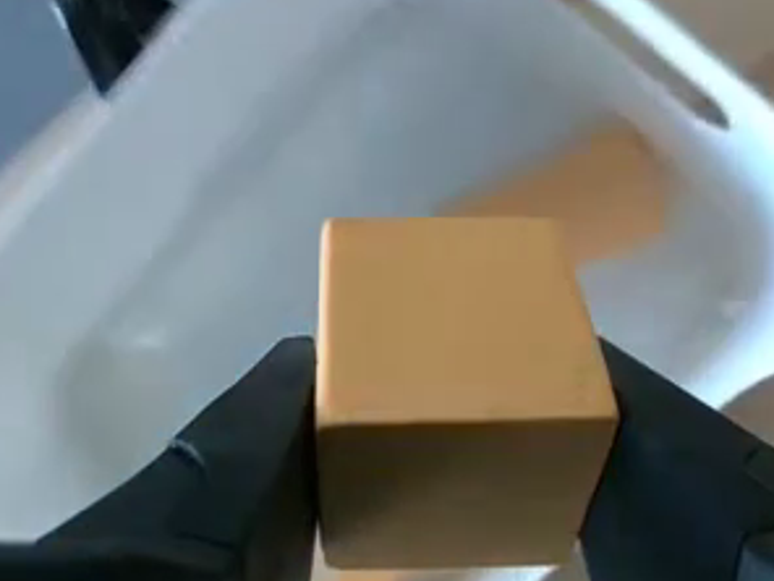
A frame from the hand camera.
is the orange cube thinner than 0.6 inches across
Write 1 for yes and 0 for no.
0

Depth estimate for the orange cube, please. (in inches)
3.4

